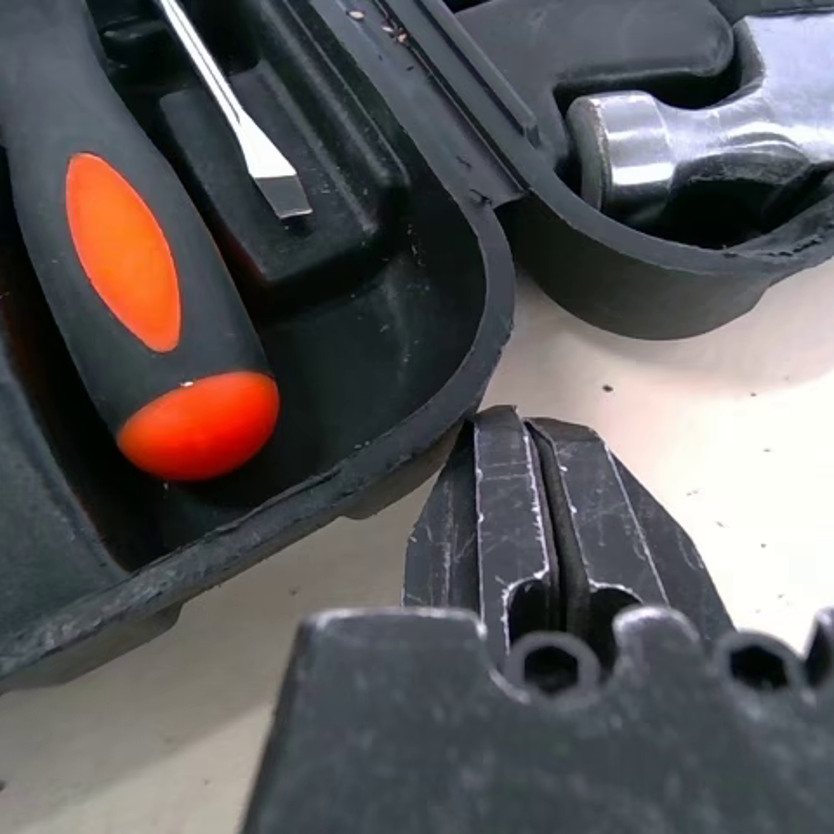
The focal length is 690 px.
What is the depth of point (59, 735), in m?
0.095
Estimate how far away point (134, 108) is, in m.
0.121
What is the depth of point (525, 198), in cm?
10.4
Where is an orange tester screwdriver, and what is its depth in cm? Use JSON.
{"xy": [153, 320], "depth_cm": 8.9}
